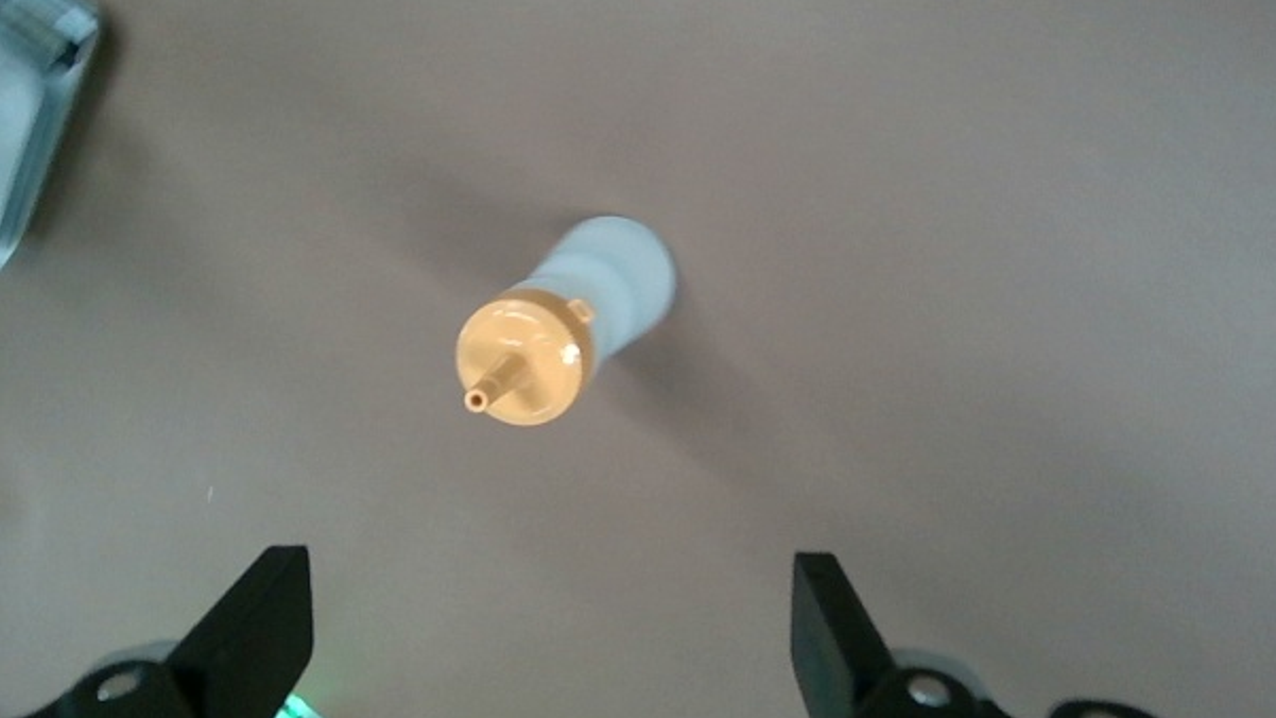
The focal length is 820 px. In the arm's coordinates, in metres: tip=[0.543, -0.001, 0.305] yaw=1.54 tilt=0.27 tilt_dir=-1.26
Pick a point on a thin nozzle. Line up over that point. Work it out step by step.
Thin nozzle: at (506, 372)
Where the gripper would land: (725, 267)
Error right in the image ≈ -0.065 m
Error up in the image ≈ -0.010 m
Image right, in the arm's axes = (cos(yaw), sin(yaw)) = (cos(1.54), sin(1.54)) = (0.031, 1.000)
Image up, in the arm's axes = (-sin(yaw), cos(yaw)) = (-1.000, 0.031)
Move = error right · image right + error up · image up = -0.065 · (0.031, 1.000) + (-0.010) · (-1.000, 0.031) = (0.008, -0.065) m
Goal = tip + move = (0.543, -0.001) + (0.008, -0.065) = (0.551, -0.066) m
Length of the move = √(0.008² + (-0.065)²) = 0.065 m
Lined up to begin with (within 0.02 m)? 0.065 ≥ 0.02, so no
